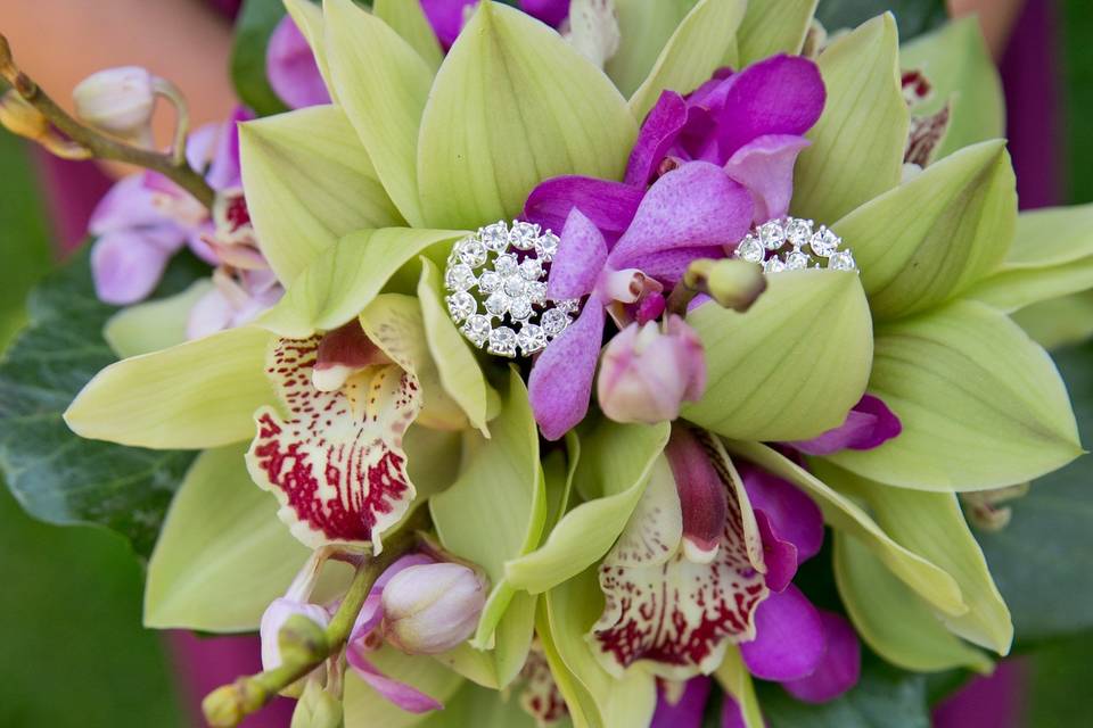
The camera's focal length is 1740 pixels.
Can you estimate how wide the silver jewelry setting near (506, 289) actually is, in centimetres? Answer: 2.4
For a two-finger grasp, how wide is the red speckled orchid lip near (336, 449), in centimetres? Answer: 2.8
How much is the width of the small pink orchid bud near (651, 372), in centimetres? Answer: 1.6
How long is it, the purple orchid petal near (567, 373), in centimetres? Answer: 2.6
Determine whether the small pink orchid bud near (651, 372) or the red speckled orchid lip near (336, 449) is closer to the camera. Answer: small pink orchid bud
